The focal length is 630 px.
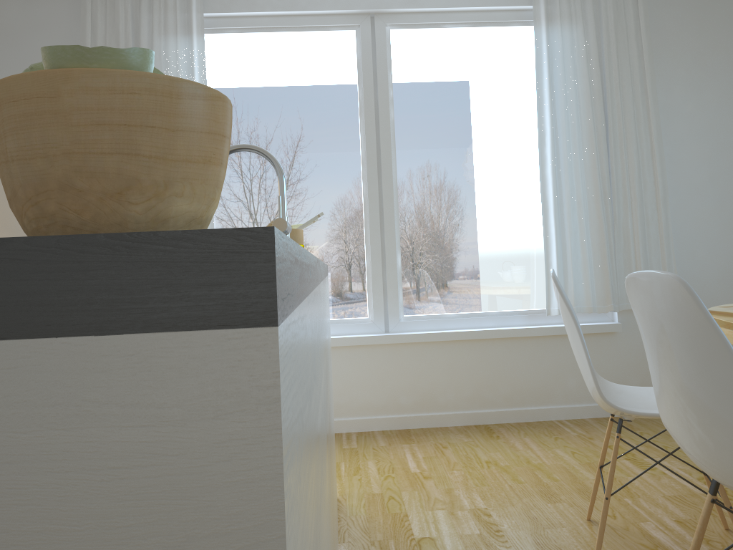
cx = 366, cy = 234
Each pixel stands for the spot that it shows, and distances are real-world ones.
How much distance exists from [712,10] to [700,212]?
1.24m

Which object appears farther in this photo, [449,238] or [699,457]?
[449,238]

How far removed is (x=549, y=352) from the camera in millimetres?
3710

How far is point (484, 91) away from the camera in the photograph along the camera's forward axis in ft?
12.7

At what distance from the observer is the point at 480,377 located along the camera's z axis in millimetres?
3680

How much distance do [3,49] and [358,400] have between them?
9.42 ft

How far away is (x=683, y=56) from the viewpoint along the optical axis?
12.6 ft

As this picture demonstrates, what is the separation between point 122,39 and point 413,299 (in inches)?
88.8

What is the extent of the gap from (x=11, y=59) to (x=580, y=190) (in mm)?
3359

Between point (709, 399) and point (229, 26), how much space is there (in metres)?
3.34

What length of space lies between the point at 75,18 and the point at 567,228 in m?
3.10

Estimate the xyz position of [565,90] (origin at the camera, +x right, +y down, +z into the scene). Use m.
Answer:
(1.16, -0.85, 3.71)

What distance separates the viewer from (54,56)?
1.58ft

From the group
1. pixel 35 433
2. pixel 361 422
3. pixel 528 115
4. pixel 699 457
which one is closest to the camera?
pixel 35 433

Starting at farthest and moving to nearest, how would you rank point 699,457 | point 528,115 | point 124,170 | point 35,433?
point 528,115
point 699,457
point 124,170
point 35,433

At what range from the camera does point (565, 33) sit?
3.74 metres

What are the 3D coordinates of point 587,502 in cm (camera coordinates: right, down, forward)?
(84, 102, 242)

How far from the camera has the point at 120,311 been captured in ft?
0.81

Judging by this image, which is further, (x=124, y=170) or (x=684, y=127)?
(x=684, y=127)

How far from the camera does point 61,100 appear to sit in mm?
474

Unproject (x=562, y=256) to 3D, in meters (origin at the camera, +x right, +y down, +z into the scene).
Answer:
(1.14, 0.13, 3.68)

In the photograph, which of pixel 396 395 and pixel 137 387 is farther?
pixel 396 395

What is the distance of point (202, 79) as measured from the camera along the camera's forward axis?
3.67 metres
